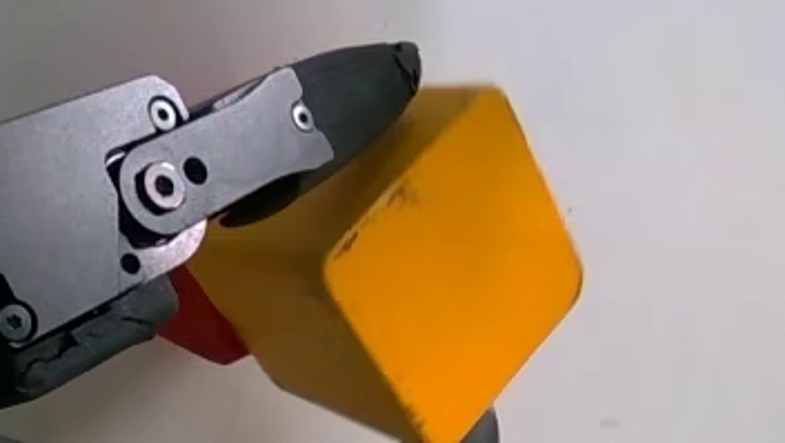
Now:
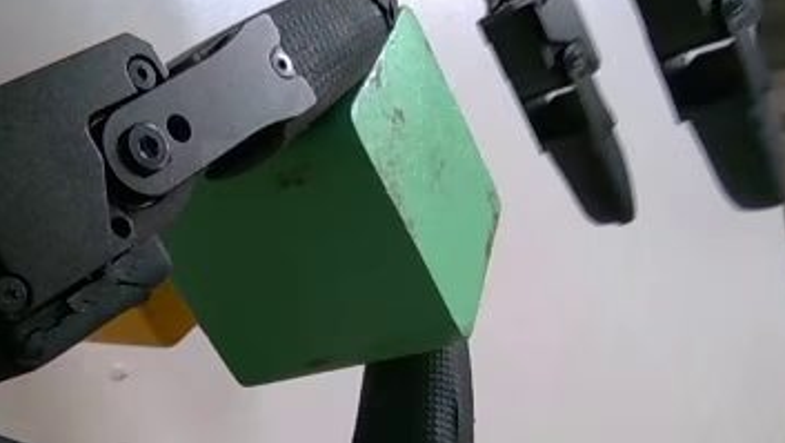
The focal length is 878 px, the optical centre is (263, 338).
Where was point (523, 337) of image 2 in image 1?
out of view
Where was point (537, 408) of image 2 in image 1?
out of view
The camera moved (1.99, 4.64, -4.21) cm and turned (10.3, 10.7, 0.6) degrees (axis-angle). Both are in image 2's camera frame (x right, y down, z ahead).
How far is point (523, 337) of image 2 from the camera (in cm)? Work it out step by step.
Same point in image 1: out of view, so can't triangulate
Depth by eye ≈ 47.1 cm
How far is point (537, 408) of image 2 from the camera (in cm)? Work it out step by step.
Same point in image 1: out of view, so can't triangulate
Depth by eye ≈ 48.5 cm
